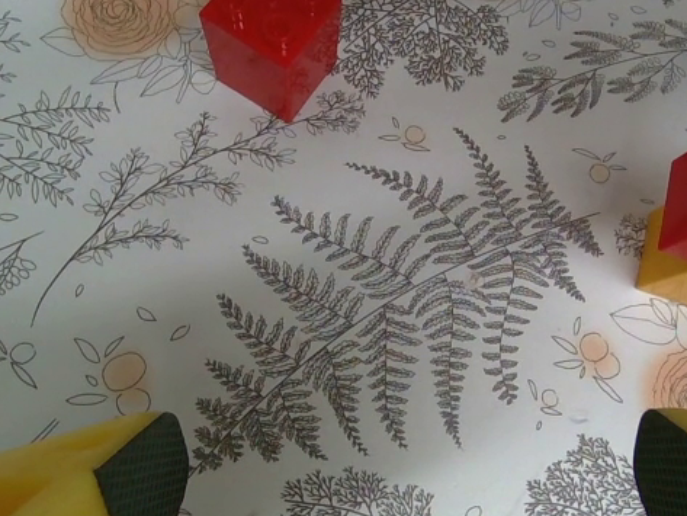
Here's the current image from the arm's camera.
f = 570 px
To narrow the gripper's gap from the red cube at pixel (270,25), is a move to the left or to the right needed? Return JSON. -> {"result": "left"}
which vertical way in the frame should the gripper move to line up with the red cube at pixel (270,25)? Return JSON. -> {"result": "up"}
